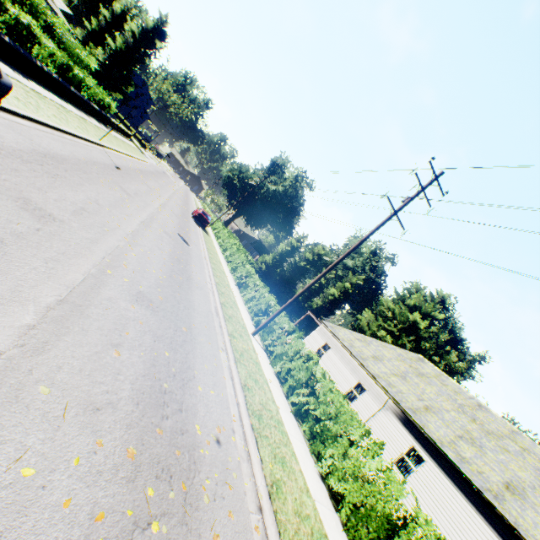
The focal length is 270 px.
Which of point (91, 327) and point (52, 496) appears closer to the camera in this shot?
point (52, 496)

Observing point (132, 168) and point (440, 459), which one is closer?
point (440, 459)

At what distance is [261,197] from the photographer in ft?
190

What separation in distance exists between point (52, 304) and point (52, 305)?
0.04 m

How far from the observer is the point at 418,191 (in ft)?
42.1

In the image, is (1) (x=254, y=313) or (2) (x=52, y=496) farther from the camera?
(1) (x=254, y=313)

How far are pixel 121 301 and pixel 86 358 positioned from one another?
1.92 metres

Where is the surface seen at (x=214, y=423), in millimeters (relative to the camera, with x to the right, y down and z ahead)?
(-1051, 2911, 5133)

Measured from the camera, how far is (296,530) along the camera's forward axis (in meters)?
4.67

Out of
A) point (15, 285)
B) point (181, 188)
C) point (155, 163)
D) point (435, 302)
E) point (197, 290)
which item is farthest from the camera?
point (181, 188)

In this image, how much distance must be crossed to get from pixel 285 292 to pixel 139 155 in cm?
3084

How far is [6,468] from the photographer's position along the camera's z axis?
2.17 metres

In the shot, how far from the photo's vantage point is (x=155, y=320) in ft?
19.9

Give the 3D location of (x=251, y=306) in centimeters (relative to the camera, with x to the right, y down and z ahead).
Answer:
(-109, 222, 1630)

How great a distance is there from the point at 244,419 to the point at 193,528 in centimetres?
294

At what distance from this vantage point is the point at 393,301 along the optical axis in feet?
176

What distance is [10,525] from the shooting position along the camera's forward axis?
197 centimetres

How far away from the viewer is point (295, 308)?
5109cm

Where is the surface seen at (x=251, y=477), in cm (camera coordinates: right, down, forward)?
(-33, 376, 491)

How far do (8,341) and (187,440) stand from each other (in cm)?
272

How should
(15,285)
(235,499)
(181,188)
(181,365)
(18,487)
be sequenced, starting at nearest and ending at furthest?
(18,487) < (15,285) < (235,499) < (181,365) < (181,188)

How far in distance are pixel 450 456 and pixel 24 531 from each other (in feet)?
55.7

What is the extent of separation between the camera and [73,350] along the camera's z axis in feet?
11.7
